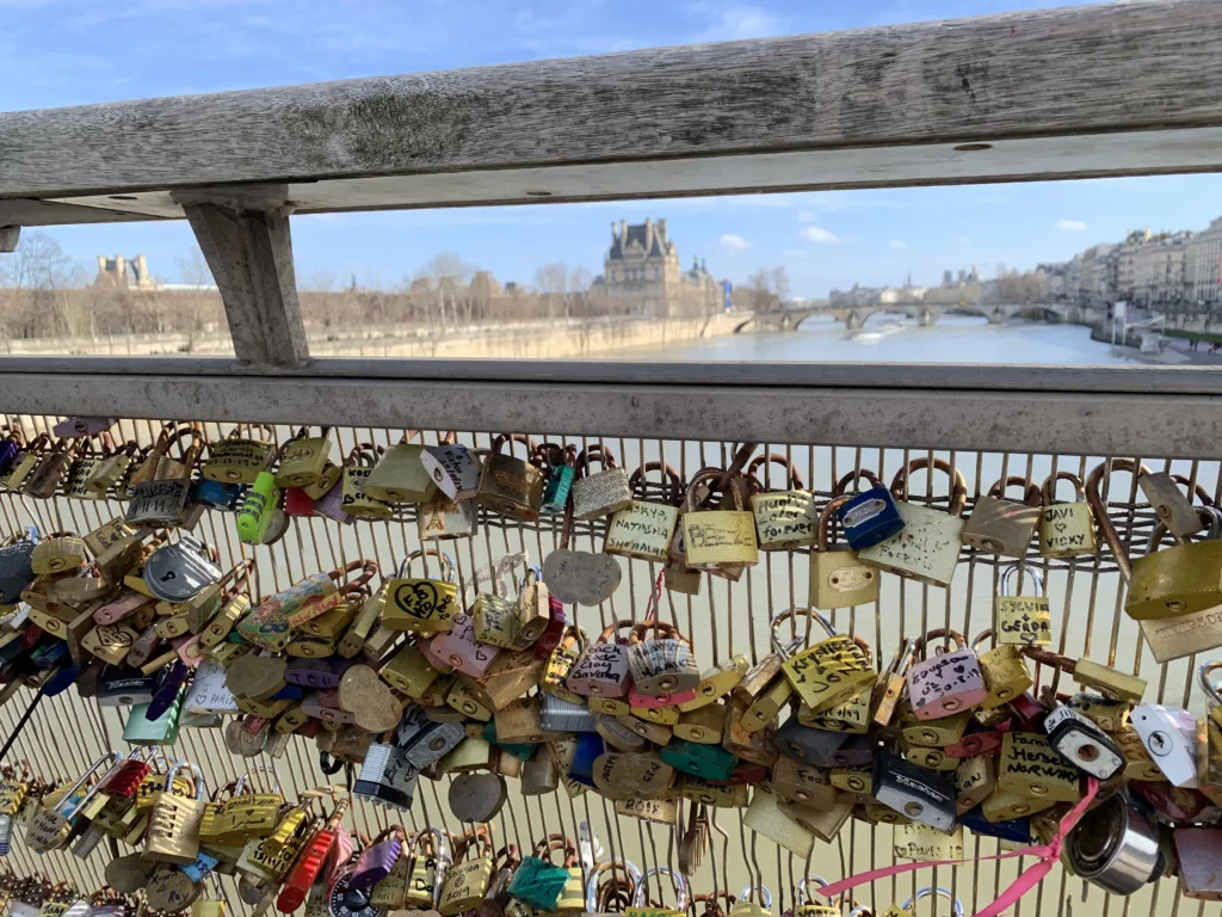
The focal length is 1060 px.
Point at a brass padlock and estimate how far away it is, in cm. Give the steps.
Pixel: (838, 567)
Endpoints: (825, 505), (849, 607)
Apparent span = sqrt((849 - 825)^2 + (607 - 505)^2) = 105 px
Actual span ≈ 7.0 cm
Distance = focal length * actual span / apparent span = 1060 * 7.0 / 105 = 70.7 cm
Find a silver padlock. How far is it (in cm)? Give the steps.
Pixel: (1115, 848)
Endpoints: (1078, 823), (1158, 877)
Apparent span = sqrt((1158 - 1078)^2 + (877 - 823)^2) = 97 px
Actual span ≈ 6.7 cm
Distance = focal length * actual span / apparent span = 1060 * 6.7 / 97 = 73.2 cm
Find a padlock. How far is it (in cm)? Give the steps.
Pixel: (923, 531)
Endpoints: (909, 577), (944, 461)
Apparent span = sqrt((944 - 909)^2 + (577 - 461)^2) = 121 px
Actual span ≈ 7.9 cm
Distance = focal length * actual span / apparent span = 1060 * 7.9 / 121 = 69.2 cm
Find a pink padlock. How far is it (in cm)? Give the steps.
Pixel: (945, 679)
Endpoints: (927, 719), (962, 634)
Apparent span = sqrt((962 - 927)^2 + (719 - 634)^2) = 92 px
Actual span ≈ 6.2 cm
Distance = focal length * actual span / apparent span = 1060 * 6.2 / 92 = 71.4 cm
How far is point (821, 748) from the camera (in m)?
0.770
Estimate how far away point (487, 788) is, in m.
0.916
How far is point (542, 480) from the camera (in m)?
0.788
